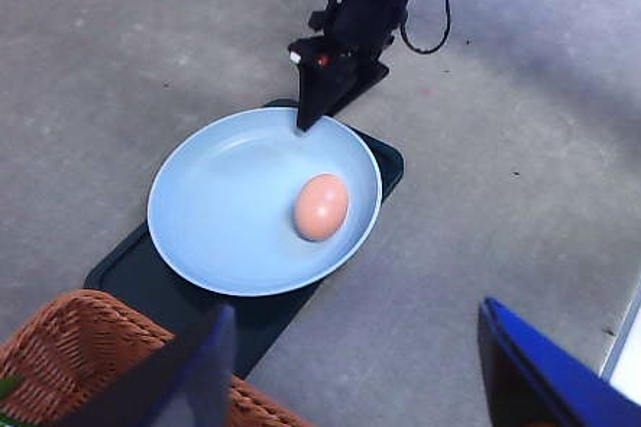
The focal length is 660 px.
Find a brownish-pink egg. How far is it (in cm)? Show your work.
Pixel: (319, 206)
Edges: (305, 239), (336, 177)
Span in pixels = √((336 - 305)² + (239 - 177)²) = 69 px
Real span ≈ 6.1 cm
Distance from the camera = focal length × real span / span in pixels = 660 × 6.1 / 69 = 58.3 cm
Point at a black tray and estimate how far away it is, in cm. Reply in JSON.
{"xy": [130, 261], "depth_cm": 56.4}
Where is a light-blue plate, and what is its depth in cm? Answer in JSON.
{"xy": [226, 227], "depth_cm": 58.0}
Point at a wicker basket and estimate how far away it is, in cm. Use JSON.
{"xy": [87, 342], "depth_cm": 48.3}
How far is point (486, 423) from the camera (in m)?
0.471
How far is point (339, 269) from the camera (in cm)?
55.5
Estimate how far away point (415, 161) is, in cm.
63.1
